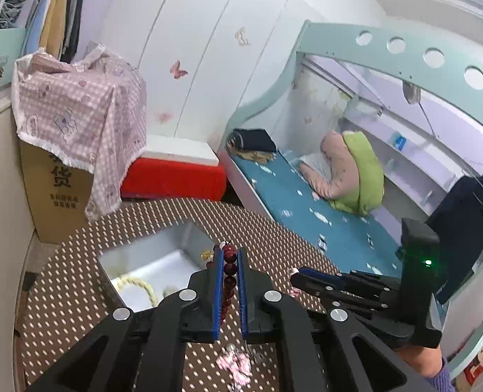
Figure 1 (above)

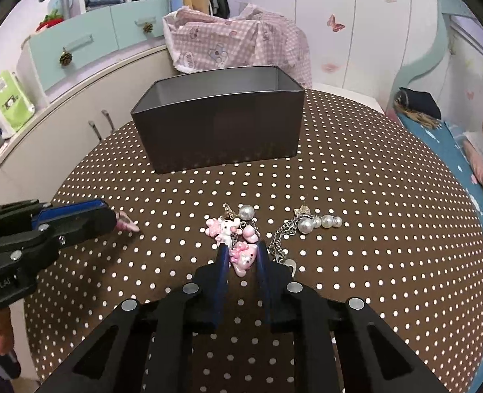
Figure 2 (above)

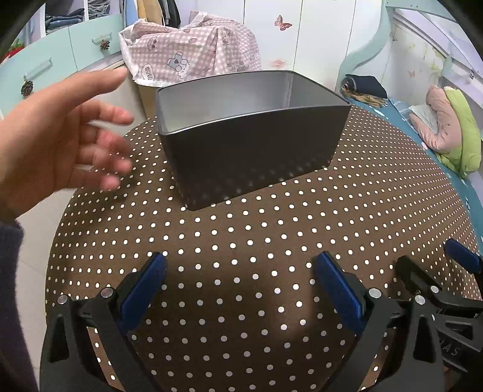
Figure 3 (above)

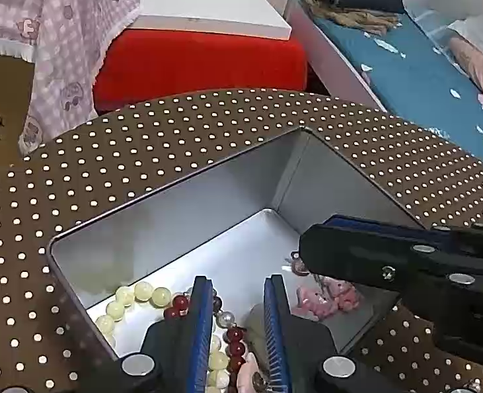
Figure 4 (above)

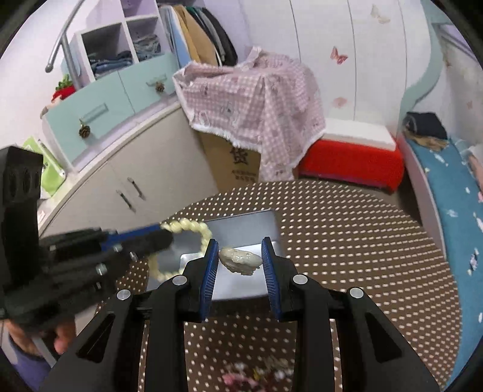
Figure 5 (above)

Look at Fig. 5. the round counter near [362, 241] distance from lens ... 21 cm
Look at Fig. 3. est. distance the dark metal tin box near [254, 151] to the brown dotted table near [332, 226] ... 8 cm
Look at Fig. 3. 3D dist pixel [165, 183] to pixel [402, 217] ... 23 cm
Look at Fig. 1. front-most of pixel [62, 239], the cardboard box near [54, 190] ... the cardboard box near [54, 190]
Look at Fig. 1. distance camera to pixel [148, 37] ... 100 cm
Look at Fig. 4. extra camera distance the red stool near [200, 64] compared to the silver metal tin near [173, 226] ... 103 cm
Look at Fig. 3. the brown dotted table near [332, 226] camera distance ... 13 cm
